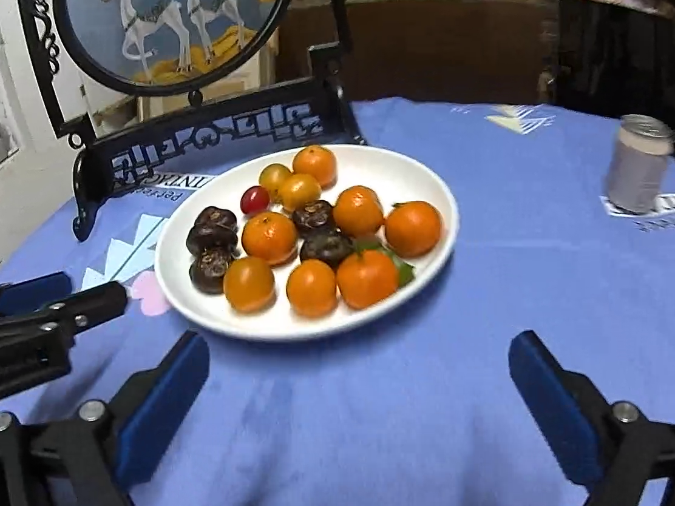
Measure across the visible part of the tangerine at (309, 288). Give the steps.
Real size ≈ 3.4 cm
Endpoints: (286, 289), (336, 287)
Apparent size = √((336 − 286)² + (289 − 287)²) = 50 px
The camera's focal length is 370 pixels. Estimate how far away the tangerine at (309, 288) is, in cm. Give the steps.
Distance from the camera = focal length × real size ÷ apparent size = 370 × 3.4 ÷ 50 = 25.2 cm
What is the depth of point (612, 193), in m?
0.326
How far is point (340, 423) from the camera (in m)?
0.194
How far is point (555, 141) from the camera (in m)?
0.440
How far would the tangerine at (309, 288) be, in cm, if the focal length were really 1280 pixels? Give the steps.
Distance from the camera = focal length × real size ÷ apparent size = 1280 × 3.4 ÷ 50 = 87.0 cm
